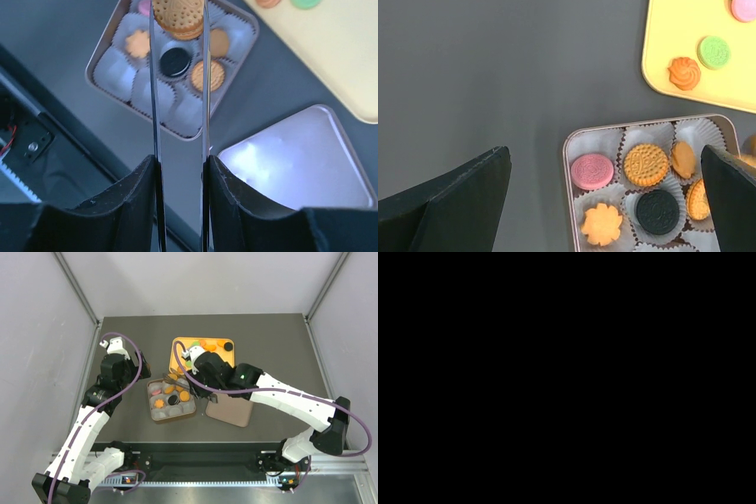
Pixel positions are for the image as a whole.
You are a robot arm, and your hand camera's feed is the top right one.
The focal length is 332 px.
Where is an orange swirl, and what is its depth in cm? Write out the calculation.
Pixel: (684, 73)
Edges: (684, 57), (684, 90)
Span in pixels = 90 − 57 = 33 px
True span ≈ 4.0 cm
Depth = focal length × true span / span in pixels = 332 × 4.0 / 33 = 40.2 cm
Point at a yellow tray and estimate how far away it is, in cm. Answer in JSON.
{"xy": [734, 81], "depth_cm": 42.6}
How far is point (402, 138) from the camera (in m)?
0.33
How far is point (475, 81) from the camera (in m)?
0.35
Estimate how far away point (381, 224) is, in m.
0.07
